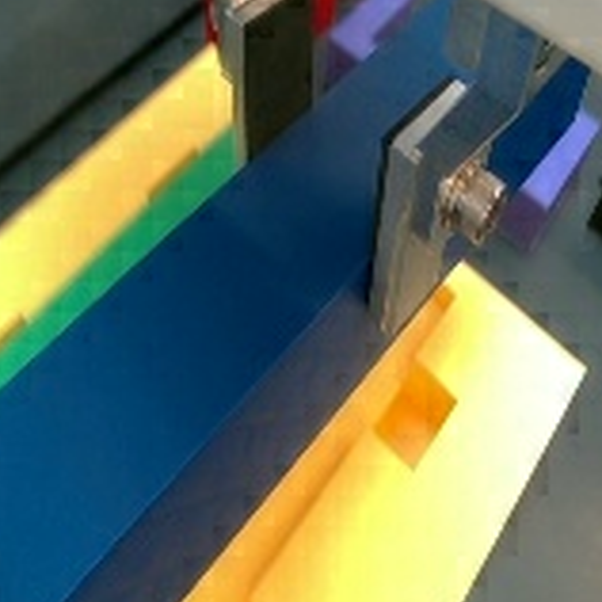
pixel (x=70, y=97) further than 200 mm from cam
yes
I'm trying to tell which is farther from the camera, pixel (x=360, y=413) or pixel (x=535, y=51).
pixel (x=360, y=413)
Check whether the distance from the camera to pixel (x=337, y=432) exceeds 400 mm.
no
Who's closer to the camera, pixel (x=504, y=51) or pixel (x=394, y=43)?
pixel (x=504, y=51)
